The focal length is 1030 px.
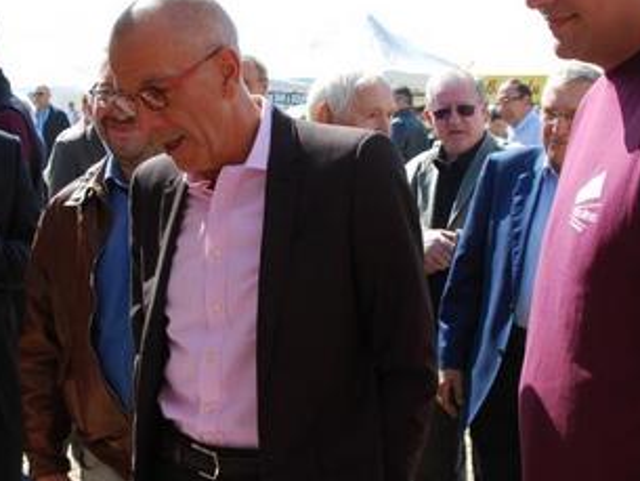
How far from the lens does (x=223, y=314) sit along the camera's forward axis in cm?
212

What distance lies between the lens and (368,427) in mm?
2144

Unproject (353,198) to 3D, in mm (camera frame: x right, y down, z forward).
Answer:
(66, -86, 2111)

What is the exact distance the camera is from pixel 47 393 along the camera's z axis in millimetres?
2667

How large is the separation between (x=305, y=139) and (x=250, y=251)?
0.26m

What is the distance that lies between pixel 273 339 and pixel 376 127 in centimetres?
223

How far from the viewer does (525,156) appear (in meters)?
3.50

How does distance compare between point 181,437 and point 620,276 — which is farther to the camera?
point 181,437

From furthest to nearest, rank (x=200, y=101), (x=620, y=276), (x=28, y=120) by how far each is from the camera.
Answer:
(x=28, y=120)
(x=200, y=101)
(x=620, y=276)

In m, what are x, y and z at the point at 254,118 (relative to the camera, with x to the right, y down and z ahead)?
(-0.14, -0.25, 2.14)

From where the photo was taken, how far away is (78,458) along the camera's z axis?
2.82 meters

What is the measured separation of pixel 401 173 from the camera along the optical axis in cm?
219

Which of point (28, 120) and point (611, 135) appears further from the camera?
point (28, 120)

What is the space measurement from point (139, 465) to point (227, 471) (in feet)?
0.79

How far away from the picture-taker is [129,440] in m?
2.59

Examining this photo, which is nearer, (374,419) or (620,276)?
(620,276)

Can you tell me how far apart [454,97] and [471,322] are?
41.7 inches

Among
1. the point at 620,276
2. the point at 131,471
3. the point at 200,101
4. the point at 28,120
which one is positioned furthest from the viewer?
the point at 28,120

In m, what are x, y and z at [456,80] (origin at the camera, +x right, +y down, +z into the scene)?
(0.57, -0.67, 4.38)

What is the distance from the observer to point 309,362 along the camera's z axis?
6.76ft

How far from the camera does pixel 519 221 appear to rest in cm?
341

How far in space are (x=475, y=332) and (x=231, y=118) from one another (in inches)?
76.1

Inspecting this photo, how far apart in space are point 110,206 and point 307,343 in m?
0.82
